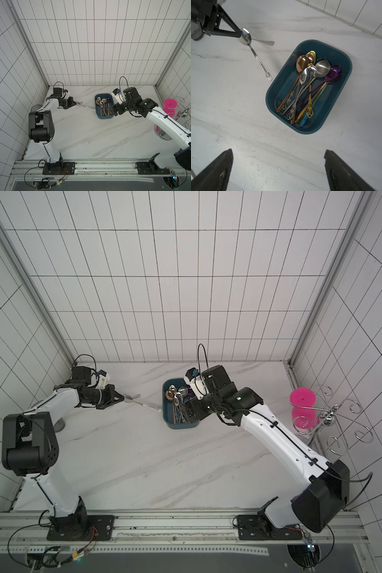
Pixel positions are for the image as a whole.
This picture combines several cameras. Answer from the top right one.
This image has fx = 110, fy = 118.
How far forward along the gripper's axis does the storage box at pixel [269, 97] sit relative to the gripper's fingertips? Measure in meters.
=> around 0.211 meters
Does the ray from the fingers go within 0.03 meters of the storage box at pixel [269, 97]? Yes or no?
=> no
